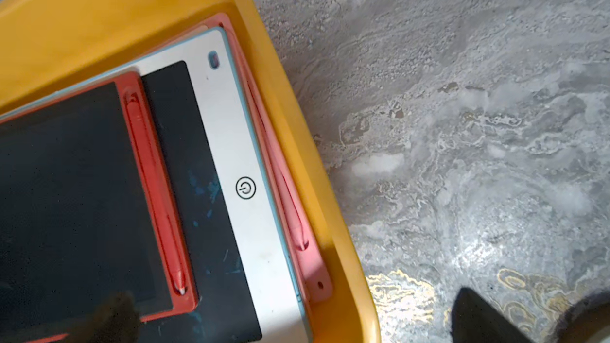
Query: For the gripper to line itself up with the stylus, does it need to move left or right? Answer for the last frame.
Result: left
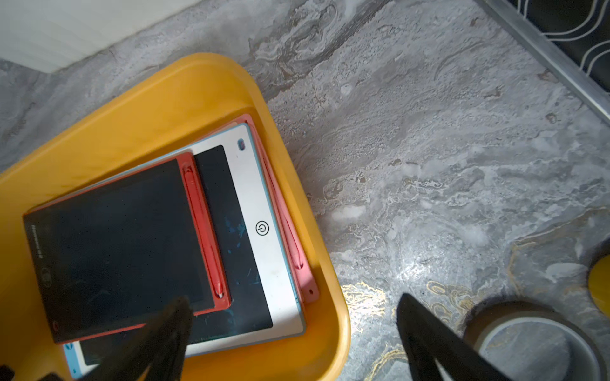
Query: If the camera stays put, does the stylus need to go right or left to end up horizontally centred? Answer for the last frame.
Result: right
